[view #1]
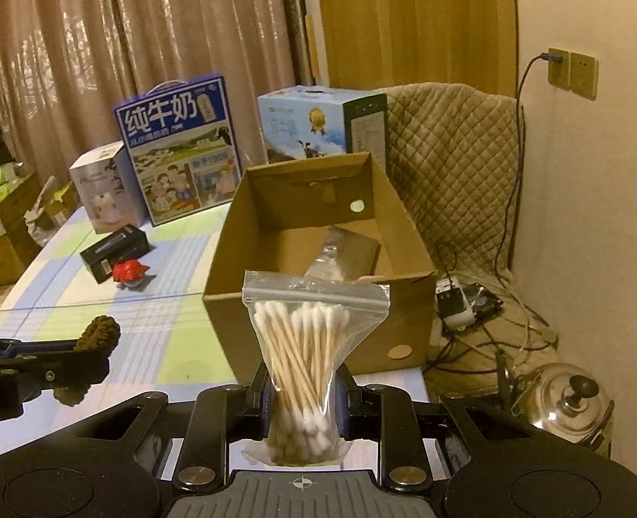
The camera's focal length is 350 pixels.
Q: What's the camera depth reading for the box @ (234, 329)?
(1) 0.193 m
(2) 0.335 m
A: 2
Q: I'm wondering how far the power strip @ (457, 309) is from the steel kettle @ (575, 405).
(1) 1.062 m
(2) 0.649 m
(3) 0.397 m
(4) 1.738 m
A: 3
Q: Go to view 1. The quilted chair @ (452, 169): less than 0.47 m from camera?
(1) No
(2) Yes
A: 1
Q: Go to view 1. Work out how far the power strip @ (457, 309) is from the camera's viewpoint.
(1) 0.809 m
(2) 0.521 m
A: 1
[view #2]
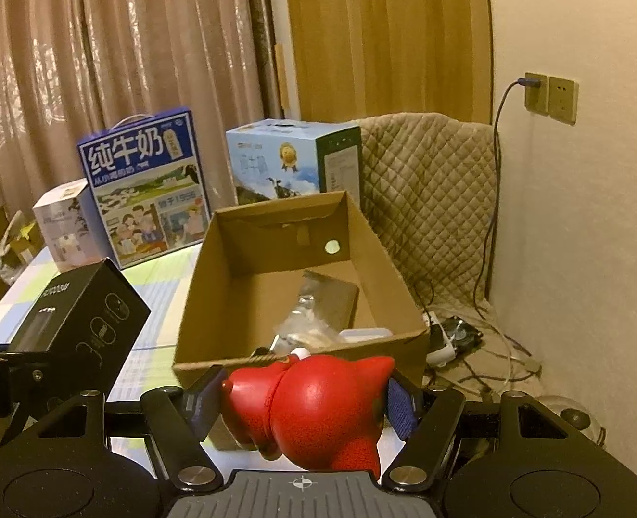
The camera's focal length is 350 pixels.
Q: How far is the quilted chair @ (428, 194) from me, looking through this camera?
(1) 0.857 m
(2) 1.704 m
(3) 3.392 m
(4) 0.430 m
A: 1
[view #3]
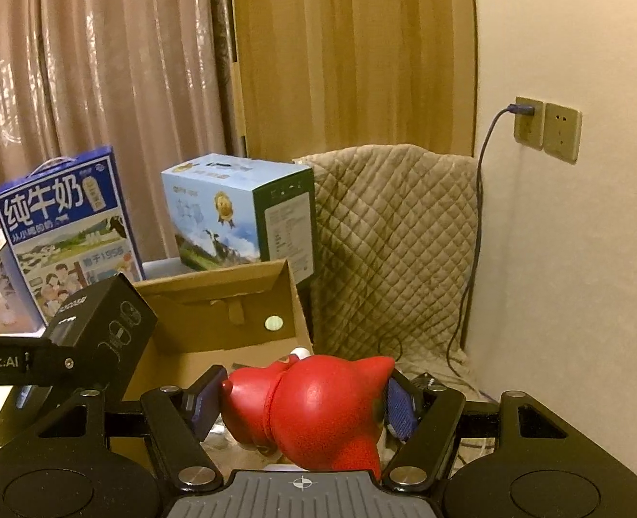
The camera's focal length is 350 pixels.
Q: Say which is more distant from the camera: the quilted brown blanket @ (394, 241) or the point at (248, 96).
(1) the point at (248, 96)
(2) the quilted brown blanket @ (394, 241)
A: 2
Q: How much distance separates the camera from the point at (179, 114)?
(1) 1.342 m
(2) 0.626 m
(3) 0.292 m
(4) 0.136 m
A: 1
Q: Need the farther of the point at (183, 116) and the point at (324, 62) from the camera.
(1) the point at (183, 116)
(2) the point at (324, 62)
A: 1
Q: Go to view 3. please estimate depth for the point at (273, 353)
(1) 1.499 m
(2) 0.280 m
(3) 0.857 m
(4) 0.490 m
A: 4
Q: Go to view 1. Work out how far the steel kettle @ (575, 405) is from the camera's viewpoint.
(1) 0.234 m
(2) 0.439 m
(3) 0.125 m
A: 2
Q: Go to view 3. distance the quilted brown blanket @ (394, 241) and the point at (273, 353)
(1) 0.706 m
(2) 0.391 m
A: 2
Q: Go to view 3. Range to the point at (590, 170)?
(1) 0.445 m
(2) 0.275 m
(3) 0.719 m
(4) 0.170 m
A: 1
